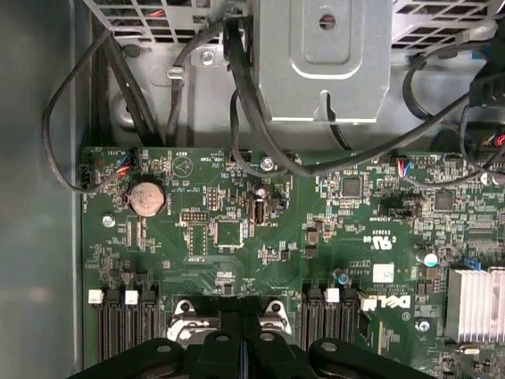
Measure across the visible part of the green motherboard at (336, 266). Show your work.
Physical size ≈ 25.3 cm
Edges: (82, 261), (486, 269)
Size in pixels = √((486 - 82)² + (269 - 261)²) = 404 px
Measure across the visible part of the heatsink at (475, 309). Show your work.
Physical size ≈ 4.4 cm
Edges: (475, 271), (475, 341)
Size in pixels = 341 - 271 = 70 px
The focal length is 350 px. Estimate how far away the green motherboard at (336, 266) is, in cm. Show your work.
Distance = focal length × physical size / size in pixels = 350 × 25.3 / 404 = 21.9 cm
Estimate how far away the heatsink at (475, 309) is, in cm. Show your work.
Distance = focal length × physical size / size in pixels = 350 × 4.4 / 70 = 22.0 cm
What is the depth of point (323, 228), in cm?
21.9
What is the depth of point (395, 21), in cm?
17.3
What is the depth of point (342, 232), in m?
0.219
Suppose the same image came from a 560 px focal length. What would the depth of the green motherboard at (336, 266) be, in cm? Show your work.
Distance = focal length × physical size / size in pixels = 560 × 25.3 / 404 = 35.1 cm
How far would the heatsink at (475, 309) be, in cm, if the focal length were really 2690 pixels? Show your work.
Distance = focal length × physical size / size in pixels = 2690 × 4.4 / 70 = 169.1 cm
